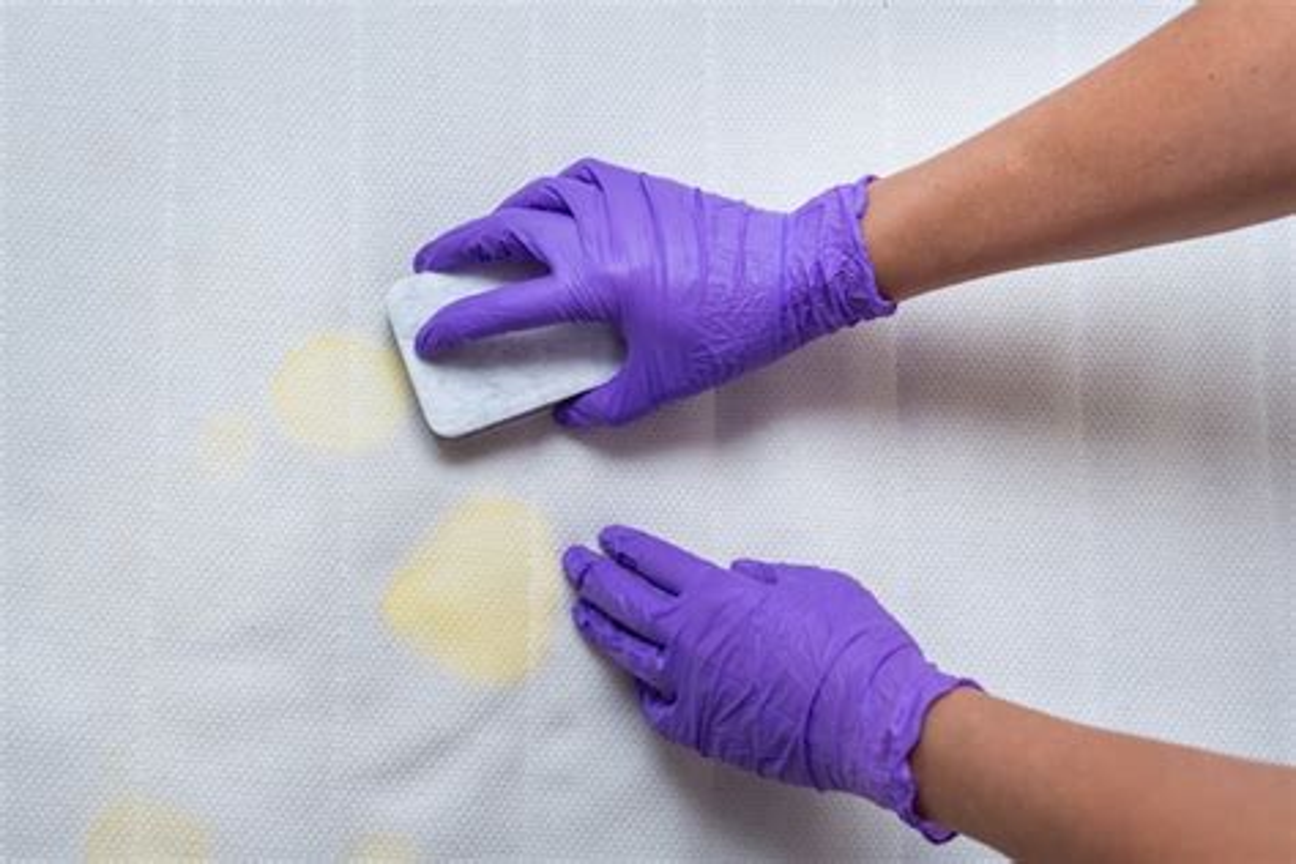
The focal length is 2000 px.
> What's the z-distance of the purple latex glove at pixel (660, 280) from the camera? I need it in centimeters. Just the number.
87.2
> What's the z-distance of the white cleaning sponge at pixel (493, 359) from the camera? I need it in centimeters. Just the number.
88.9
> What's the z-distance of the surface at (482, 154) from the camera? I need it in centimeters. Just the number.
92.4
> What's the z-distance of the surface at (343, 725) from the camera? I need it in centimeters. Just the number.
87.3
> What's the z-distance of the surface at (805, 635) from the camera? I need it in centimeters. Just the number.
85.0
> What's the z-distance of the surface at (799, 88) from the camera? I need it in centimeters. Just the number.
94.6
